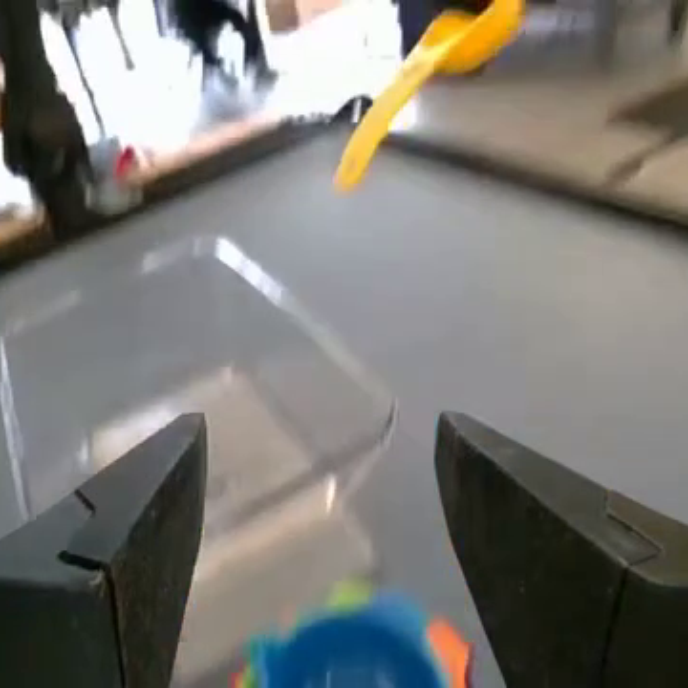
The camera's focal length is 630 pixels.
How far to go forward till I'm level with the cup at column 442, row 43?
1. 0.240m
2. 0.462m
1. 0.240m

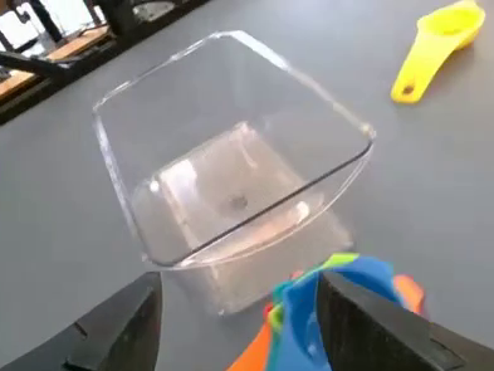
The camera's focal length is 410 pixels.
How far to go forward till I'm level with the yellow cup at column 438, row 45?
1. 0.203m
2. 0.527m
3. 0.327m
3. 0.327m

